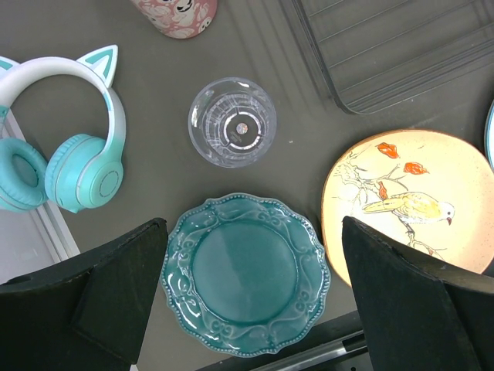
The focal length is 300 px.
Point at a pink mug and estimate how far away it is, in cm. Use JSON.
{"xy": [179, 18], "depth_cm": 31.0}
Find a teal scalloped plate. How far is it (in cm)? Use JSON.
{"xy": [245, 277], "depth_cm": 37.8}
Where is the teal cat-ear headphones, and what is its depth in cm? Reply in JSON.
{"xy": [81, 177], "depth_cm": 31.7}
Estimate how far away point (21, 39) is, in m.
0.383
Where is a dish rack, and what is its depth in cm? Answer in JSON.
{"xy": [376, 53], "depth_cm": 34.7}
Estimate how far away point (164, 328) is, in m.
0.400
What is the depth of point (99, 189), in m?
0.335
